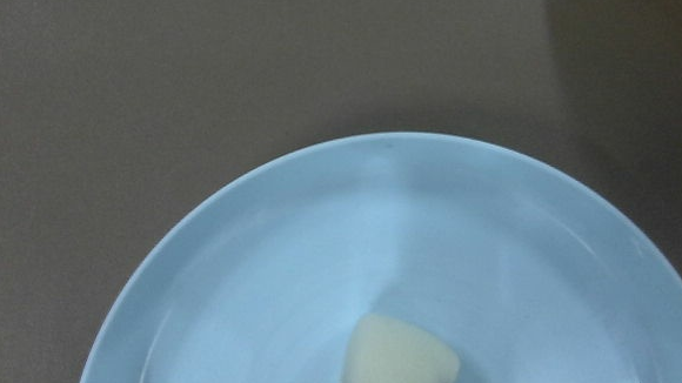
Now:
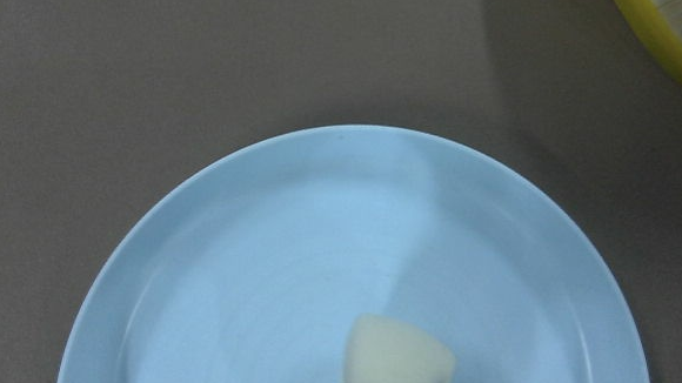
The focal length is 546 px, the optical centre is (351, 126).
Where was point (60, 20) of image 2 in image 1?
[76, 10]
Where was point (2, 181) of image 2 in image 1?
[12, 188]
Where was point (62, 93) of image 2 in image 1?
[78, 91]
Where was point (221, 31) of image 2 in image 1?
[253, 23]
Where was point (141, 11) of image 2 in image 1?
[165, 0]
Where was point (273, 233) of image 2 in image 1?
[310, 249]
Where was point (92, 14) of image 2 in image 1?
[111, 4]
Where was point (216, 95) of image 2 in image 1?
[248, 95]
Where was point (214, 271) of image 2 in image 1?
[245, 292]
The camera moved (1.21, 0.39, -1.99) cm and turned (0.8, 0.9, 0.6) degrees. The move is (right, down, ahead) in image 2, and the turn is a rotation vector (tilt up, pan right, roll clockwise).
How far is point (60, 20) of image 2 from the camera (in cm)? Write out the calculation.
Match in image 1: (76, 10)
Lens distortion: small
With the camera's turn undone = (76, 10) rotated by (-0.8, -0.9, -0.6) degrees = (65, 20)
Parallax in x = 65 - 60 = 5 px, too small to triangulate
Depth by eye ≈ 19.9 cm
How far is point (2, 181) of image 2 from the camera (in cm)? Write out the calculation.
Match in image 1: (12, 188)
Lens distortion: small
With the camera's turn undone = (12, 188) rotated by (-0.8, -0.9, -0.6) degrees = (0, 200)
Parallax in y = 200 - 181 = 19 px
Pixels from centre = 200 - 126 = 74 px
Depth = (focal length * move down - pixels from centre * move ahead) / parallax = (546 * 0.39 - 74 * (-1.99)) / 19 = (212.94 - (-147.26)) / 19 = 360.2 / 19 = 19.0 cm
